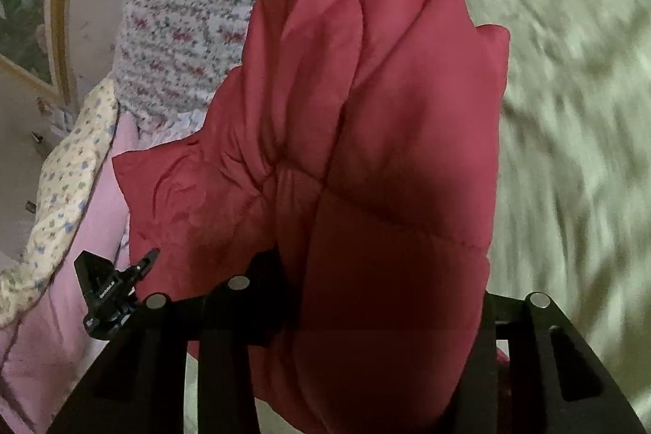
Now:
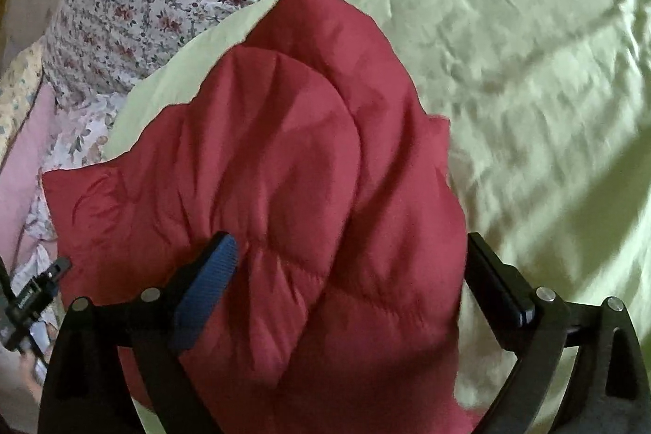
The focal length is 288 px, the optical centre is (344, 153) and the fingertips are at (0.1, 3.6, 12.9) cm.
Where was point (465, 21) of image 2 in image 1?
out of view
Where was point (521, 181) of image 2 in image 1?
[640, 201]
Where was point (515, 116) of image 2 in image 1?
[629, 106]
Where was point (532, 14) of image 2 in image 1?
out of view
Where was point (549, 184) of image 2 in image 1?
out of view
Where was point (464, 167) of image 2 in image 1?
[572, 183]
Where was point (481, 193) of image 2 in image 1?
[593, 221]
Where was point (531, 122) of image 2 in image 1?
[648, 112]
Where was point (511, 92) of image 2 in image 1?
[620, 71]
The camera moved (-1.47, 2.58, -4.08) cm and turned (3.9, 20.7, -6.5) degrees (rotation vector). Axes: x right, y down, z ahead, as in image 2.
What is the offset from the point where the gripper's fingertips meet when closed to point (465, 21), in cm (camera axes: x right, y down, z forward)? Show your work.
Match in image 1: out of view, so can't triangulate
Depth ≈ 25.2 cm
Right of the camera ≈ 12.3 cm
Down from the camera ≈ -13.4 cm
From the fingertips = (right, down, depth) − fingertips = (12.3, -13.4, 25.2) − (0.1, 3.6, 12.9) = (12.2, -17.0, 12.3) cm
Is that point where the fingertips would close? no
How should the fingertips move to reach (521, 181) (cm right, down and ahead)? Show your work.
Match in image 1: (640, 201)
Lens distortion: too large to triangulate
Depth ≈ 16.0 cm
Right of the camera ≈ 11.5 cm
Down from the camera ≈ 1.8 cm
From the fingertips = (right, down, depth) − fingertips = (11.5, 1.8, 16.0) − (0.1, 3.6, 12.9) = (11.4, -1.8, 3.1) cm
Is that point where the fingertips would close? no
